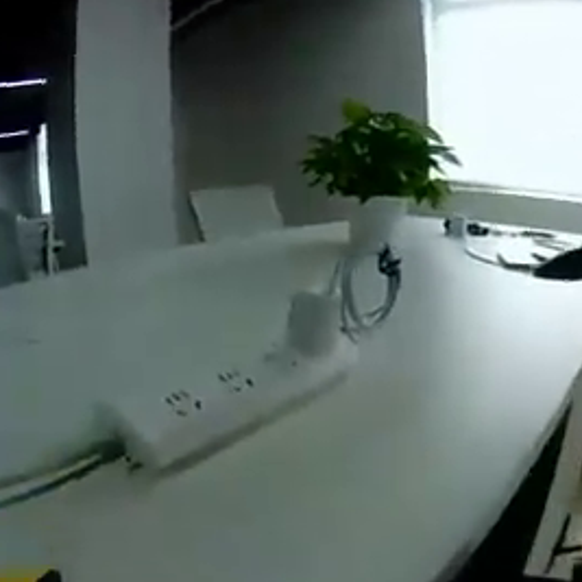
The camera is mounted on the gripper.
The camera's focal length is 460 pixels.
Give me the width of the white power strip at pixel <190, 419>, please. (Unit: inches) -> 1.9 in.
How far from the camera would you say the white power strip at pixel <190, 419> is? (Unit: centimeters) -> 29.2 cm.
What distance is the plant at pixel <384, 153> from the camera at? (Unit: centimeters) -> 96.8 cm.
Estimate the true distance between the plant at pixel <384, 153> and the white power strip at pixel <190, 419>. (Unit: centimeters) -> 88.4 cm.
